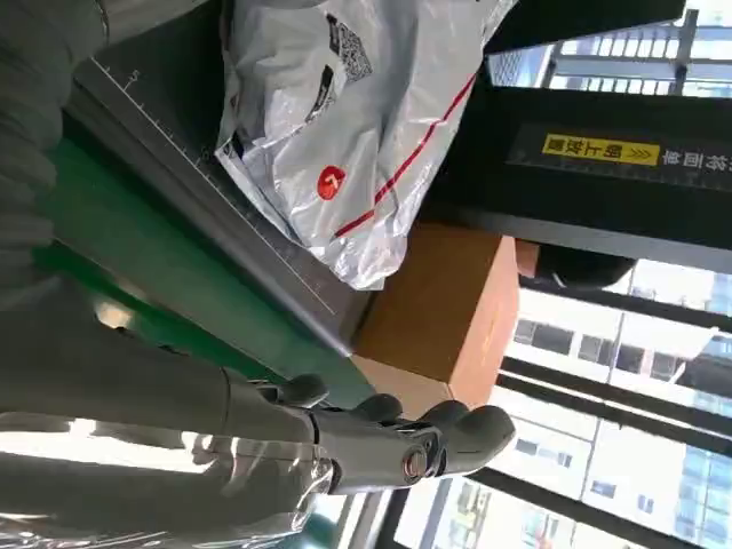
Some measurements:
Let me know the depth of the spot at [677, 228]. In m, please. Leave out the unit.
0.390

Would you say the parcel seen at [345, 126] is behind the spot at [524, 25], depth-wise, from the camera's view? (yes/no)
No

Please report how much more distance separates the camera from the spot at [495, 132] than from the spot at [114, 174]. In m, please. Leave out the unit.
0.254

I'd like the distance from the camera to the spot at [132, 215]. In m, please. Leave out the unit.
0.251

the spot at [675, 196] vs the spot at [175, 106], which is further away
spot at [675, 196]

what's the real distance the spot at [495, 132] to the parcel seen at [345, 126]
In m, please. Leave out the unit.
0.241

